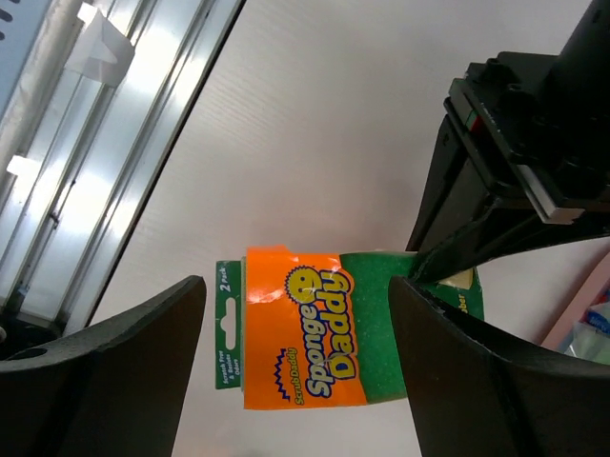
The surface at [393, 248] is more remote from the camera than the surface at [529, 206] by seventeen centimetres.
The surface at [170, 45] is more remote from the camera than the surface at [96, 362] by sixteen centimetres.
The surface at [541, 58] is more remote from the camera than the surface at [531, 177] by four centimetres.
The distance between the lens and the surface at [607, 274] is thirty-two centimetres.
The actual distance between the surface at [541, 58] and the surface at [531, 177] is close to seven centimetres.
The real-world distance between the surface at [170, 45] and the surface at [607, 274] is approximately thirty-nine centimetres.
